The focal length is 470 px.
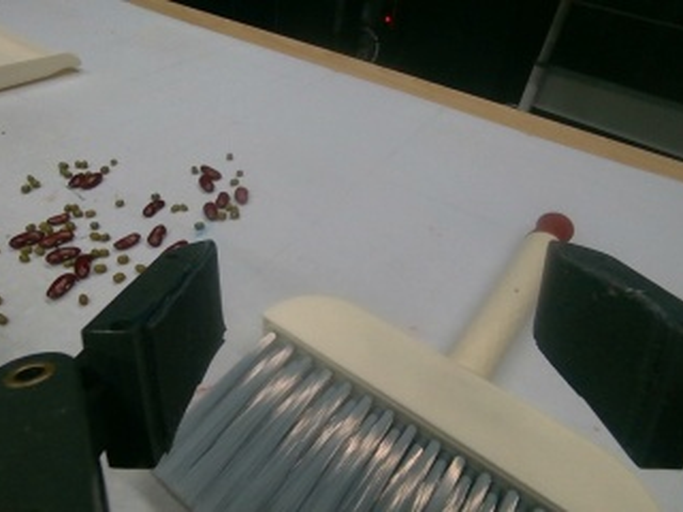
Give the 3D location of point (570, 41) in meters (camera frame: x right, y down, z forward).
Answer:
(0.713, -0.667, 1.431)

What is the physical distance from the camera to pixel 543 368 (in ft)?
0.715

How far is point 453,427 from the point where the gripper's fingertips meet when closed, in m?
0.085

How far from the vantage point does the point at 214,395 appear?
0.179 metres

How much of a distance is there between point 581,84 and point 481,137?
1.353m

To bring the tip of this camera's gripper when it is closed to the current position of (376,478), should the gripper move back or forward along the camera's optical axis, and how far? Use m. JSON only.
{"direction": "forward", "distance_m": 0.049}

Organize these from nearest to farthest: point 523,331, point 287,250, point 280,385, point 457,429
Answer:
1. point 457,429
2. point 280,385
3. point 523,331
4. point 287,250

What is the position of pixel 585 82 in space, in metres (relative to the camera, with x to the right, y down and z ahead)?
(0.783, -0.558, 1.475)

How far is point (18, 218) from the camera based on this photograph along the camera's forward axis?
25.6 centimetres

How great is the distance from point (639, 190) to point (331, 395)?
11.95 inches

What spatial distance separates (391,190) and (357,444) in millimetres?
186

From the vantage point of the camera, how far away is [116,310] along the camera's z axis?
71 mm

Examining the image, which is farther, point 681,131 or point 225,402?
point 681,131

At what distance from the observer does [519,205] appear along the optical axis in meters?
0.319

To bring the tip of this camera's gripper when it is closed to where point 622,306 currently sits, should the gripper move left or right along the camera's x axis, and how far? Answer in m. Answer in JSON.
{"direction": "right", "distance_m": 0.036}

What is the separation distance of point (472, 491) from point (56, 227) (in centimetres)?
24.2

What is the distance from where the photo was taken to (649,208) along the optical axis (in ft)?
1.100

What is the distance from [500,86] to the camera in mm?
1665

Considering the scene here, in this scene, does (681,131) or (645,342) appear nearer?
(645,342)

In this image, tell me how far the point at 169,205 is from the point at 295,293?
0.338ft

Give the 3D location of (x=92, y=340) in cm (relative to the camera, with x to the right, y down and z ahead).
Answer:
(-3.5, 1.2, 6.5)

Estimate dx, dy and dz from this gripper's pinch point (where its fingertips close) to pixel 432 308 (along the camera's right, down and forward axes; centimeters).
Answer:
(3.7, 2.0, 12.7)

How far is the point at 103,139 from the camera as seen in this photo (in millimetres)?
327

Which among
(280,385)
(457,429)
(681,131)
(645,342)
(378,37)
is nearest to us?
(645,342)

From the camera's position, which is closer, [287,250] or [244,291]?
[244,291]

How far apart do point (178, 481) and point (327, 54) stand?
51.8cm

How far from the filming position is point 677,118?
1.409 m
